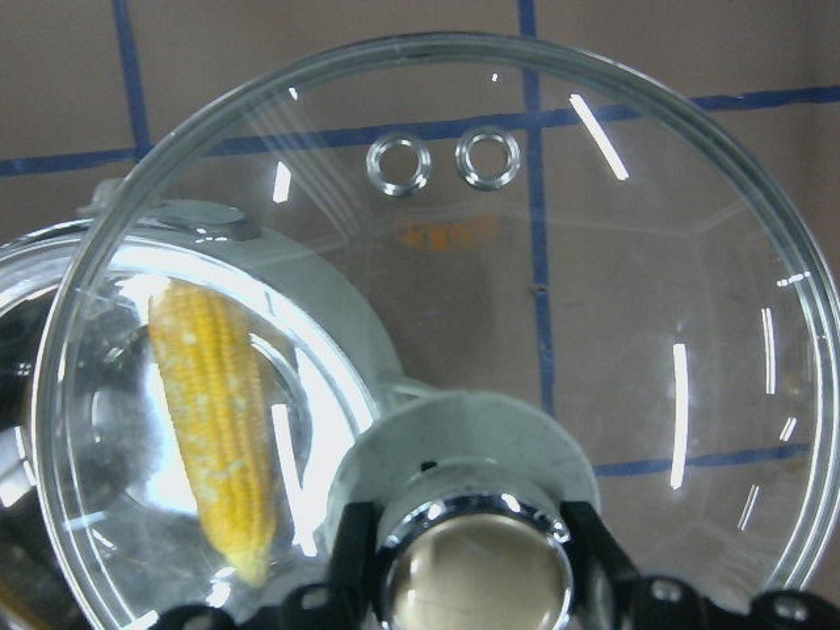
Seen from the camera, is the motion left or right when the hand shifts sideways from where the corn at x=202, y=348 is to where the lid at x=561, y=243 is?
Answer: right
If a person has spotted the corn at x=202, y=348, is looking leftward in the picture the right advice for finding the lid at x=561, y=243?
Answer: no
If paint floods the photo upward from the bottom, does the lid at x=561, y=243 stay clear of it longer than the corn at x=202, y=348?
Answer: yes
